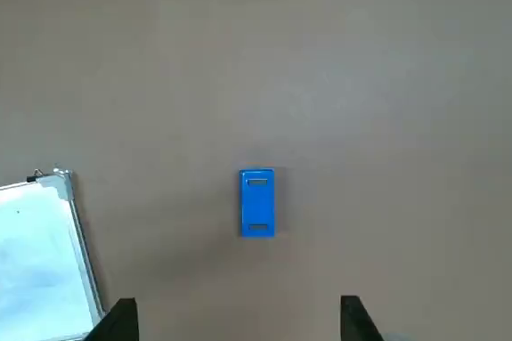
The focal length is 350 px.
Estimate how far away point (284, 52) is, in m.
0.549
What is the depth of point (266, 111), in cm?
55.9
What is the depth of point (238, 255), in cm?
58.6
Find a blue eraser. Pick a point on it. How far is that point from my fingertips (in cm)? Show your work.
Where the fingertips would meet: at (242, 298), depth ≈ 15.6 cm
Blue eraser: at (256, 181), depth ≈ 53.8 cm
Ahead = object depth - fingertip depth = 53.8 - 15.6 = 38.2 cm
Right of the fingertips ≈ 0.2 cm
Down from the fingertips ≈ -4.9 cm
Distance = sqrt(ahead^2 + right^2 + down^2) = sqrt(38.2^2 + 0.2^2 + (-4.9)^2) = 38.5 cm
